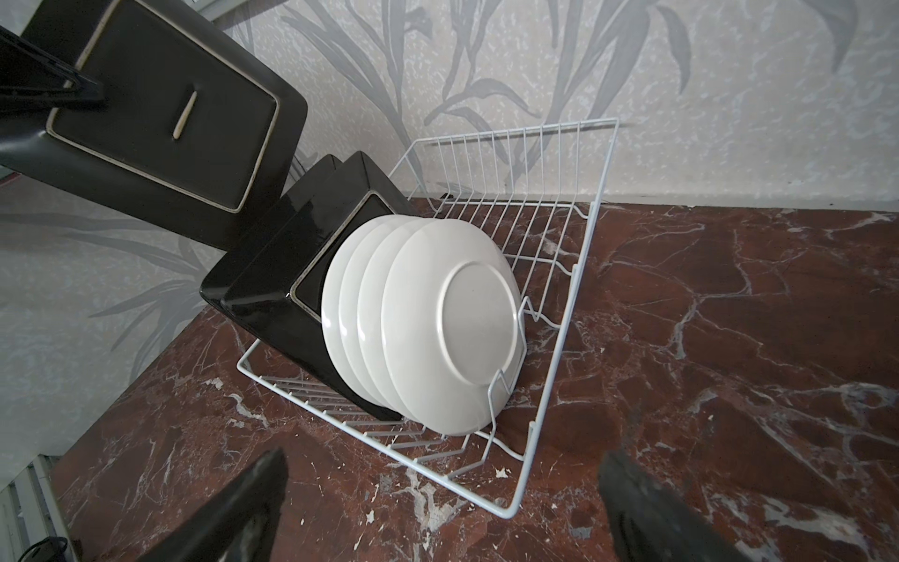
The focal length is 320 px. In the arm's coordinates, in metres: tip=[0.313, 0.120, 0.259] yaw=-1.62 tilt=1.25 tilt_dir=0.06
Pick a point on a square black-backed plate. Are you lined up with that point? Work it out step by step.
Square black-backed plate: at (160, 111)
Where the gripper would land if lowered straight down: (531, 557)
Offset right in the picture ≈ -0.235 m
Offset up in the picture ≈ 0.279 m
Picture right, in the arm's axes = (cos(yaw), sin(yaw)) = (cos(-1.62), sin(-1.62)) = (-0.049, -0.999)
Picture up, in the arm's axes = (-sin(yaw), cos(yaw)) = (0.999, -0.049)
Move = offset right · picture right + offset up · picture up = -0.235 · (-0.049, -0.999) + 0.279 · (0.999, -0.049) = (0.290, 0.221) m
Target = tip + move = (0.313, 0.120) + (0.290, 0.221) = (0.603, 0.341) m
Distance to move = √(0.290² + 0.221²) = 0.365 m
Lined up (within 0.02 m)? 0.365 ≥ 0.02, so no
